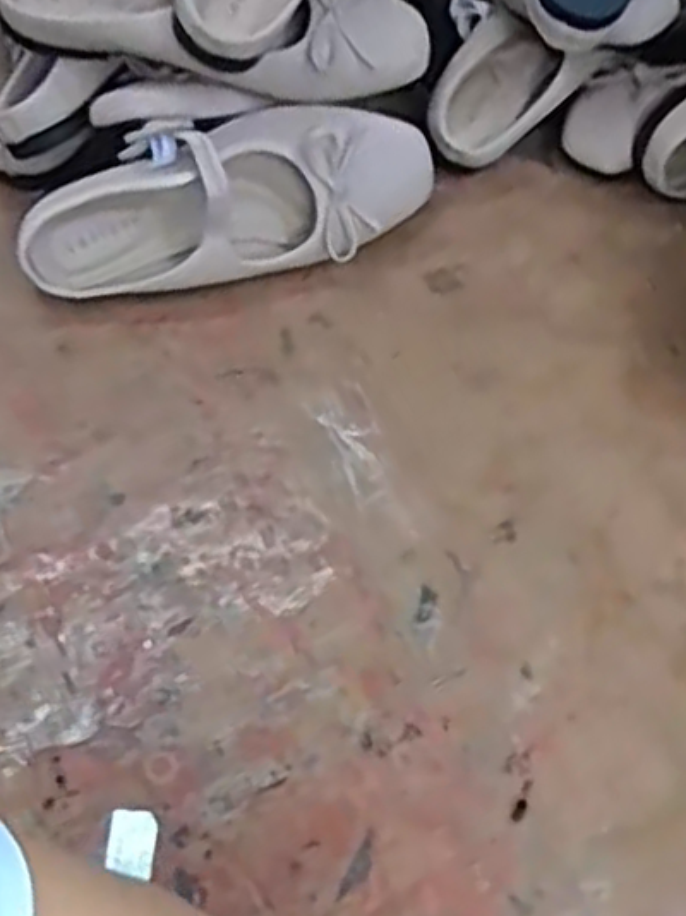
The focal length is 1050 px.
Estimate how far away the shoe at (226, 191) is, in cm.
61.3
